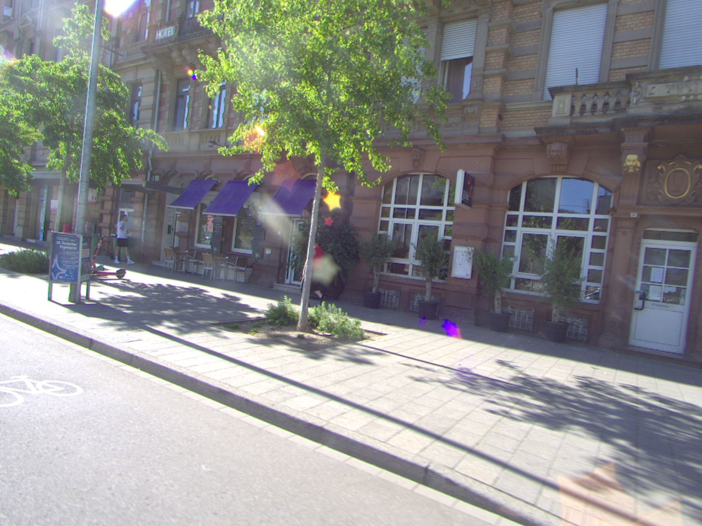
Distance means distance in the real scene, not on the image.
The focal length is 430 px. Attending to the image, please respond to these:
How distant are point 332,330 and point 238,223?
32.0 feet

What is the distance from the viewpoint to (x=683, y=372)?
7557 mm

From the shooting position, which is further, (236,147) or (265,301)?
(265,301)

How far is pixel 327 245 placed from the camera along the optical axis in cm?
1214

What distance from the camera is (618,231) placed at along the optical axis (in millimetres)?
9191

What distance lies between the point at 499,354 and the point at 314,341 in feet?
10.6

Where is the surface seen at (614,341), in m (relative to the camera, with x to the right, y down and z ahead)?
(5.64, 1.62, 8.94)

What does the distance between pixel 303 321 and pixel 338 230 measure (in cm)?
492

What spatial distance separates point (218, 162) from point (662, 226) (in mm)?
14429

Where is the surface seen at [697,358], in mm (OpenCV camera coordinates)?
(6868, 1822, 8179)

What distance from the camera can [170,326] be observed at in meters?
7.28

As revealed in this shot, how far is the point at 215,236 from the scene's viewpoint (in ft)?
54.1

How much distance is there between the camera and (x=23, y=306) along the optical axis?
25.7 feet

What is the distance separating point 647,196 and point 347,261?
732 cm

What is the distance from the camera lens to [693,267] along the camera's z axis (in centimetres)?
873

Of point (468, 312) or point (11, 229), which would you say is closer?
point (468, 312)

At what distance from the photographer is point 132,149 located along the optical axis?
13.1m

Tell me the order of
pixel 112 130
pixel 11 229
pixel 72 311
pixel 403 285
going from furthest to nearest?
pixel 11 229 > pixel 112 130 > pixel 403 285 > pixel 72 311

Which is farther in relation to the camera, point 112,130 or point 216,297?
point 112,130

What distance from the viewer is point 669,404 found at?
17.9ft

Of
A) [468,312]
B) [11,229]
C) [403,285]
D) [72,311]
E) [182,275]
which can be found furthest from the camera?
[11,229]

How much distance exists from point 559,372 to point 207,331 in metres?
5.65

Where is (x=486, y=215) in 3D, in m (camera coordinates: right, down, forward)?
(3.42, -1.14, 10.76)
